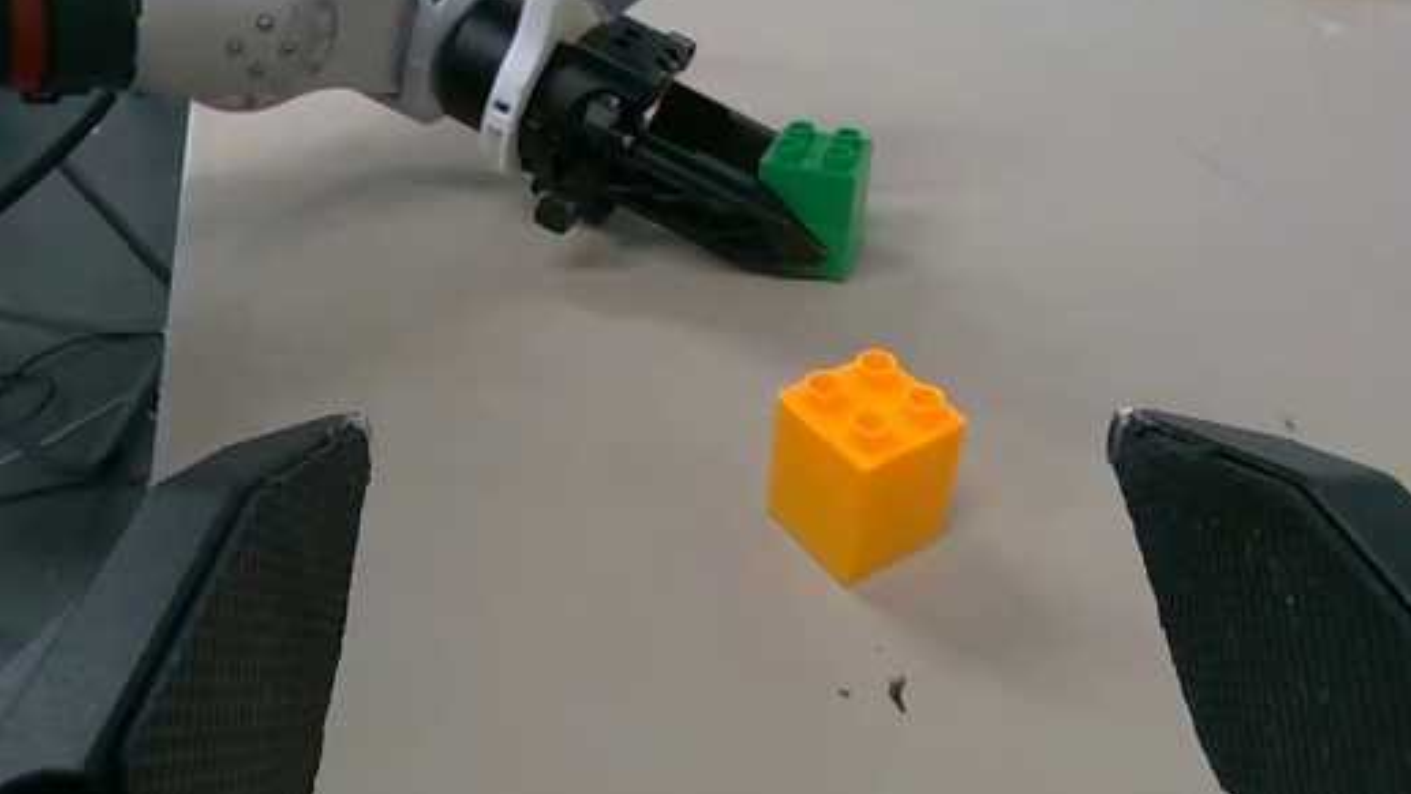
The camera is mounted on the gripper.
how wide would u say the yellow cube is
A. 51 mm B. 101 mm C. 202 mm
A.
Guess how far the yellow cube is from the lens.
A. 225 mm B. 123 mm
A.
